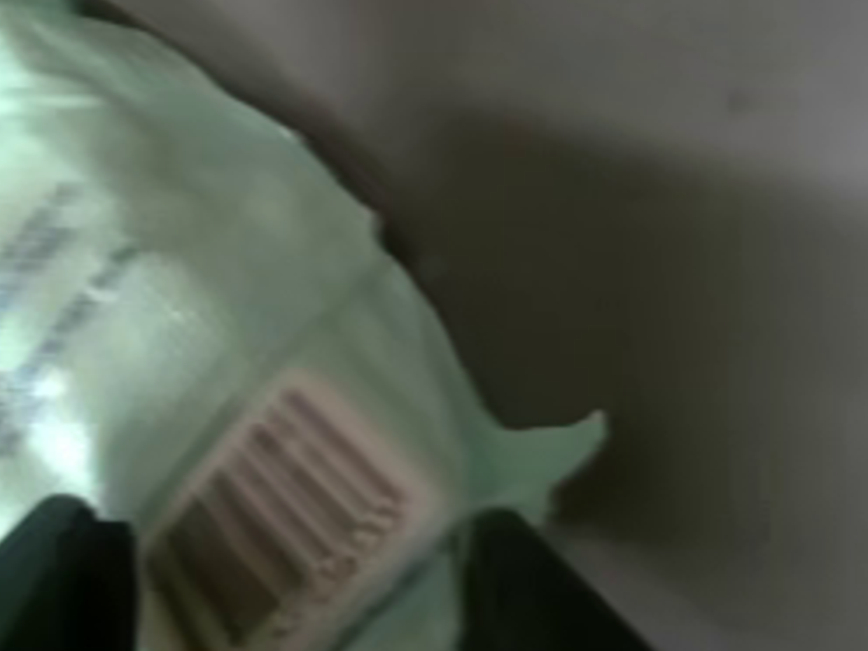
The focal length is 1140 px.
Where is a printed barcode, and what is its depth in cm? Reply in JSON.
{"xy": [292, 526], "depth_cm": 8.7}
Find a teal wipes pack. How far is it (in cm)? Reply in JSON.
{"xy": [57, 295], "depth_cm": 9.3}
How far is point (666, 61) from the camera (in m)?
0.096
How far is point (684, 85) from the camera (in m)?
0.096
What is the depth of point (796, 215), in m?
0.094
